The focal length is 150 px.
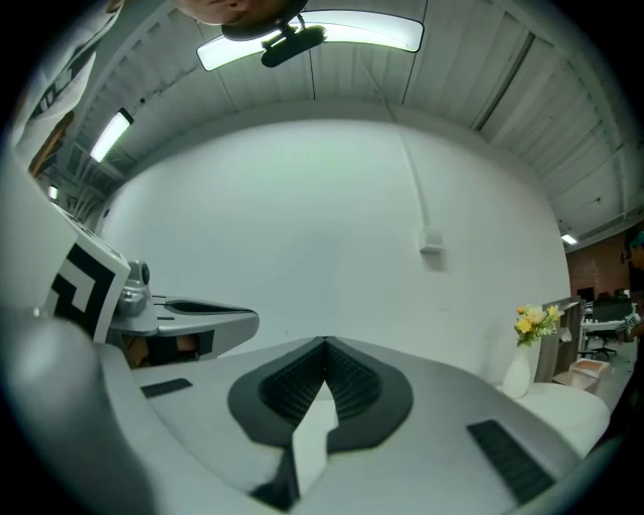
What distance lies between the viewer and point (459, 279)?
19.15 inches

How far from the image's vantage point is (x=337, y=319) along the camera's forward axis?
0.486 meters

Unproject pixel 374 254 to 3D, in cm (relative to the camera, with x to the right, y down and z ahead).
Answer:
(18.5, -1.4, 53.2)

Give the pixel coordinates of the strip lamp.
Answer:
(372, 30)

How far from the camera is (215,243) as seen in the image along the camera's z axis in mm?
587

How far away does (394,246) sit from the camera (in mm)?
534

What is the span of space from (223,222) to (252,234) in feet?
0.580

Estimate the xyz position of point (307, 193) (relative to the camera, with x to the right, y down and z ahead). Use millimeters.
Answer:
(-69, -277, 614)

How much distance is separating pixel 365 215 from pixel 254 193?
509 millimetres

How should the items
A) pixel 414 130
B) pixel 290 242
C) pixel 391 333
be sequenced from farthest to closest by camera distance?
pixel 414 130, pixel 290 242, pixel 391 333

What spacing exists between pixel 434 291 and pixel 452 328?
0.170m

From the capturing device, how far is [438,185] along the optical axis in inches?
23.36

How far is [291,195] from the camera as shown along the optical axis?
24.28 inches

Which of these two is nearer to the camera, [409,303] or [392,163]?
[409,303]

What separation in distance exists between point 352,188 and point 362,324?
1.756 feet

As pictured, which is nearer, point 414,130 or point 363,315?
point 363,315

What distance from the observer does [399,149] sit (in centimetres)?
66.0

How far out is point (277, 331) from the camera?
1.600ft
